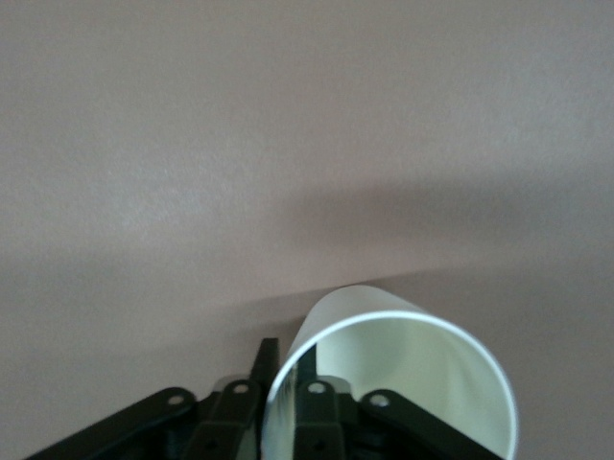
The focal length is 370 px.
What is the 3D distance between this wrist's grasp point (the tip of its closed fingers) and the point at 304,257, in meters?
0.058

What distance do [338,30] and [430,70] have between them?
5.0cm

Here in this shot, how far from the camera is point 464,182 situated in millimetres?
187

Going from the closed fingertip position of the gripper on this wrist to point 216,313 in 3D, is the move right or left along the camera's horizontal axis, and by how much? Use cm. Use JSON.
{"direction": "left", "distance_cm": 3.9}

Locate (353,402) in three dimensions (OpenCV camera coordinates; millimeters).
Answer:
(14, 54, 119)

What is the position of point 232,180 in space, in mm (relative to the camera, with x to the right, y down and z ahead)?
(-39, -27, 189)

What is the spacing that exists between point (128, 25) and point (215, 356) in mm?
174

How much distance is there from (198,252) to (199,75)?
89mm

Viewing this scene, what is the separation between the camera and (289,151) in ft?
0.614

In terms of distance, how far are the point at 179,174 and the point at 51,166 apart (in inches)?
2.64

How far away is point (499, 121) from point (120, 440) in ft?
0.659

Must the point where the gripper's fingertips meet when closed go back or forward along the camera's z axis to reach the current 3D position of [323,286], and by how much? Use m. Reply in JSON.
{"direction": "forward", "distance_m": 0.029}

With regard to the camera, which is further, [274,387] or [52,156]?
[52,156]

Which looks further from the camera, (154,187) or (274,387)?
(154,187)

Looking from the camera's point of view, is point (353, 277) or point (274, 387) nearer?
point (274, 387)

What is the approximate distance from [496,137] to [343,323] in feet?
0.422

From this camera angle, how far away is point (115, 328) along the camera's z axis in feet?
0.645

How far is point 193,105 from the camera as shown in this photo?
0.610 feet

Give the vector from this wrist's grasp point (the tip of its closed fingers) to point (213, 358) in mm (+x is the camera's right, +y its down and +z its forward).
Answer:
(-41, 4, 33)

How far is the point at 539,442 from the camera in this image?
19.8 centimetres

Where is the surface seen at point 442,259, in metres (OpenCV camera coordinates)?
(0.068, 0.013, 0.191)

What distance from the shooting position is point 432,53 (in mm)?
182

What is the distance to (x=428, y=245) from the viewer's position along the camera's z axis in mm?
190

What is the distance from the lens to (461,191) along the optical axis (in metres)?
0.188

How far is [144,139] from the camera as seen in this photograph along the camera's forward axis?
0.616 ft
